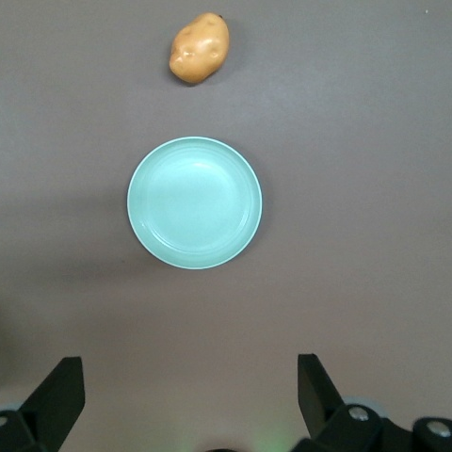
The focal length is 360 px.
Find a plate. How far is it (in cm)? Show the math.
Position in the image: (194, 202)
Opposite edges: (129, 219), (260, 186)
Size in pixels = sqrt((260 - 129)^2 + (219 - 186)^2) = 135 px
Actual size ≈ 19.9 cm
Distance from the camera = focal length * actual size / size in pixels = 360 * 19.9 / 135 = 53.1 cm
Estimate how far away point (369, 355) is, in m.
0.63
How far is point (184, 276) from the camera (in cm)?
58.5
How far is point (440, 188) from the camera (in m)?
0.56
